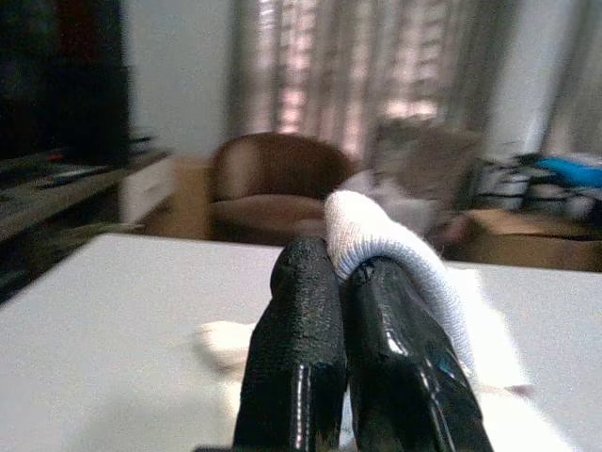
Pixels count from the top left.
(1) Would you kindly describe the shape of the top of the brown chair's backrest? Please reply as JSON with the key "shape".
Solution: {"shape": "rounded"}
(2) Next, the distance between the surface at column 338, row 316 and the fabric seen at column 385, row 241. I need it in centimeters.
Solution: 2.1
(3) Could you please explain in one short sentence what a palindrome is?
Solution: A palindrome is a word or phrase that reads the same forwards and backwards.
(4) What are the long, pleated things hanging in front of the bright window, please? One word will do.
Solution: Curtains
(5) What distance separates the fabric seen at column 385, row 241 from the camera (centimeters)?
Solution: 8.0
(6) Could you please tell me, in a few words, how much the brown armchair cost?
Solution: Can't tell from the photo.
